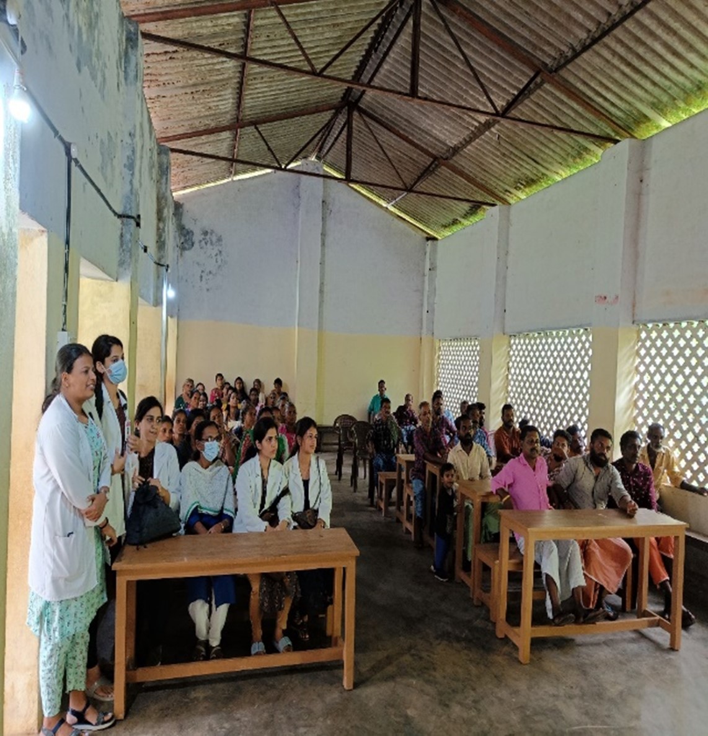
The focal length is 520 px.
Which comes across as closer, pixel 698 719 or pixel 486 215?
pixel 698 719

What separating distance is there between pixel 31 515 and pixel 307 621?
174cm

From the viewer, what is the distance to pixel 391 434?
619 centimetres

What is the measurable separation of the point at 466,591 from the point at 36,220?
3.73 m

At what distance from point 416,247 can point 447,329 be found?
2014 millimetres

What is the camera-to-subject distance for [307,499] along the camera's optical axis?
3326 millimetres

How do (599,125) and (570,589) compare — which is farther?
(599,125)

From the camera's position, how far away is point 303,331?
32.7ft

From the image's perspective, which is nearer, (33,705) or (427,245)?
(33,705)

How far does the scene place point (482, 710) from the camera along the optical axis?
2.65 meters

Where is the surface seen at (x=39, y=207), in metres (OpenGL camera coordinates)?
(-1.38, 0.70, -2.28)

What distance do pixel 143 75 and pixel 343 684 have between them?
5524 mm

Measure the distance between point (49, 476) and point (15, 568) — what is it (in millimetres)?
646

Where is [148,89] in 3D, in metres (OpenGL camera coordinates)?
(-2.17, 2.94, -5.47)

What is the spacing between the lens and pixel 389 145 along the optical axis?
27.6 feet

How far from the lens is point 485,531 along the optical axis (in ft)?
13.5

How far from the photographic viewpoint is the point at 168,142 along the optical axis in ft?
22.6

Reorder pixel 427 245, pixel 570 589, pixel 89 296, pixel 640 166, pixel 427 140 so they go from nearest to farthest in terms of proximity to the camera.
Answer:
pixel 570 589 < pixel 89 296 < pixel 640 166 < pixel 427 140 < pixel 427 245

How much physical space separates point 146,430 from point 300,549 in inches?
48.2

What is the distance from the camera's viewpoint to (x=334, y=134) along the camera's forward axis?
29.5ft

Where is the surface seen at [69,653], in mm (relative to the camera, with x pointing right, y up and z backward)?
(-1286, -1292, -2346)

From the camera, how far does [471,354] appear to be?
926 centimetres

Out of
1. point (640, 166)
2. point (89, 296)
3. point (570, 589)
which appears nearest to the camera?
point (570, 589)
